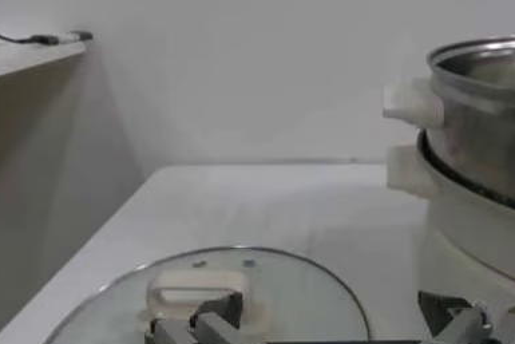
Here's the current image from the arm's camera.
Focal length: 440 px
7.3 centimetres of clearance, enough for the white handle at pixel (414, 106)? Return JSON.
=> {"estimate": true}
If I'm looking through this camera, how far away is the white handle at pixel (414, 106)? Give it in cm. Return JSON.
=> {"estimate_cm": 33.2}
